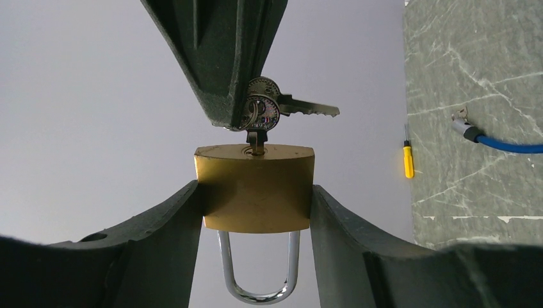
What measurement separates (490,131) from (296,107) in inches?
19.11

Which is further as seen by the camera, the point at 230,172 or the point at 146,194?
the point at 146,194

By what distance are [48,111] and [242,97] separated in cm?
83.0

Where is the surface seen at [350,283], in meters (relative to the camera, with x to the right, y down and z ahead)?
(0.021, 0.033, 0.071)

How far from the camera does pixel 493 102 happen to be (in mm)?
453

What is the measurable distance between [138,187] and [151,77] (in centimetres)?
29.0

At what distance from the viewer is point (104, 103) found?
72.0 cm

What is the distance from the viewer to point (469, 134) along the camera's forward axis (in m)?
0.477

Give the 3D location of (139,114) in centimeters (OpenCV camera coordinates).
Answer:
(-34.1, -10.7, 71.7)

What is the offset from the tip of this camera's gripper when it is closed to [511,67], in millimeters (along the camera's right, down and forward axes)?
(377, -154, 272)

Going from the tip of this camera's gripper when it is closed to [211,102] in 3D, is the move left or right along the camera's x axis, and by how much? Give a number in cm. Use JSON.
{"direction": "left", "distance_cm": 1.9}

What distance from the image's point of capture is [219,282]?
2.150ft

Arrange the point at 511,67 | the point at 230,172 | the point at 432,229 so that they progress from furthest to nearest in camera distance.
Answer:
1. the point at 432,229
2. the point at 511,67
3. the point at 230,172

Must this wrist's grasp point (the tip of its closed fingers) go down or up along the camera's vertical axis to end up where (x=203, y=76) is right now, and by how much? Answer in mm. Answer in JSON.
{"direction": "up", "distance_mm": 51}

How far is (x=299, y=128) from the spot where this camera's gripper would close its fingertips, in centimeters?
61.3

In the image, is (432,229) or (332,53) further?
(332,53)

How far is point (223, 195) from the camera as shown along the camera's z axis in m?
0.130

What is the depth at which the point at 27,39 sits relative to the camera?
2.462 ft

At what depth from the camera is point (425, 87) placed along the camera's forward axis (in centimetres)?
67.0

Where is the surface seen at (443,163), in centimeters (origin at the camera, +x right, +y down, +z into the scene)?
(36.5, 1.6, 58.0)

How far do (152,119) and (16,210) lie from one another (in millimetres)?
388

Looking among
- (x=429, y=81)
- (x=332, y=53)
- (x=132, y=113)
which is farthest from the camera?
(x=332, y=53)

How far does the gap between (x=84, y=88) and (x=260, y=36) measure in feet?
2.600

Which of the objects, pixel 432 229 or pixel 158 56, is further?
pixel 158 56

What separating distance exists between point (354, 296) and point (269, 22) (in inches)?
4.32

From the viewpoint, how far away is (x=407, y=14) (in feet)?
2.585

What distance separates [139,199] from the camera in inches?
26.65
